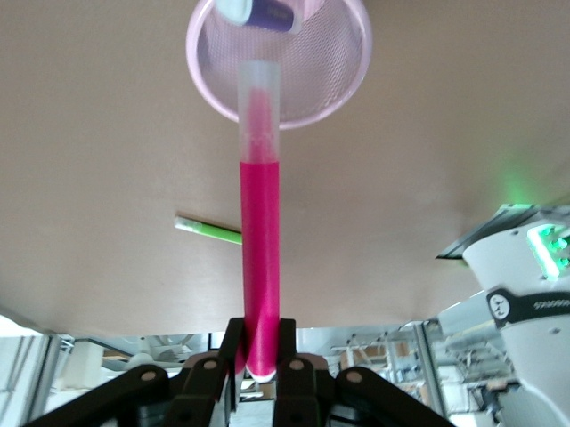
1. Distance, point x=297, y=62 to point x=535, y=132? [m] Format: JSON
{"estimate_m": 0.304}
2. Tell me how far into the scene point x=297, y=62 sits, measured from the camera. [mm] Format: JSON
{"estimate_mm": 197}
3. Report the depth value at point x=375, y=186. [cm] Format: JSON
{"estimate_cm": 43.0}
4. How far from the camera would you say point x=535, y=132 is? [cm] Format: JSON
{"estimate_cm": 36.0}
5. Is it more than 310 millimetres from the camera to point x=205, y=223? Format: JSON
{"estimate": true}
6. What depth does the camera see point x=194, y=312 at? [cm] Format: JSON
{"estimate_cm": 85.5}
